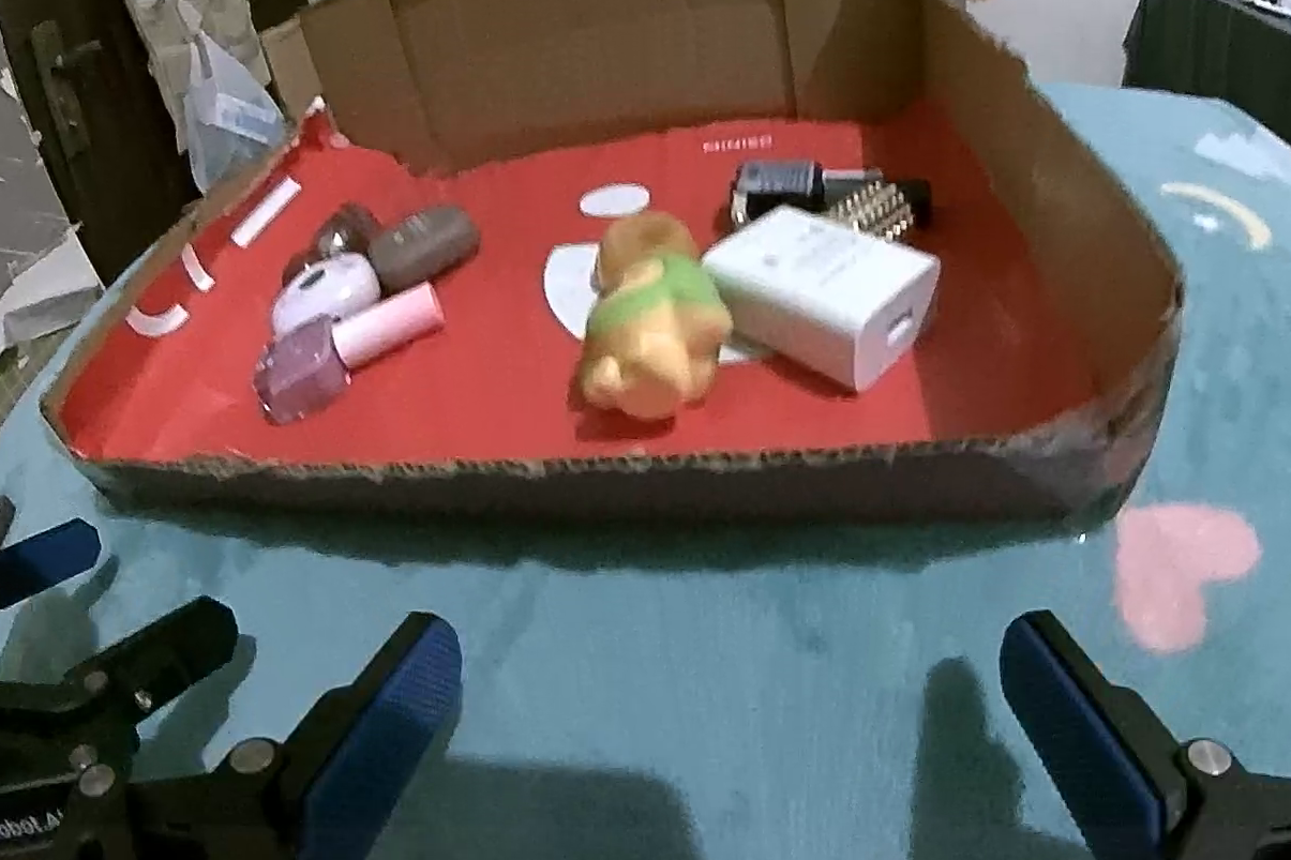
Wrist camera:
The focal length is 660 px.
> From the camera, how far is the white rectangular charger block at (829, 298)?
16.8cm
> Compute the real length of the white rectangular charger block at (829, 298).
6.4cm
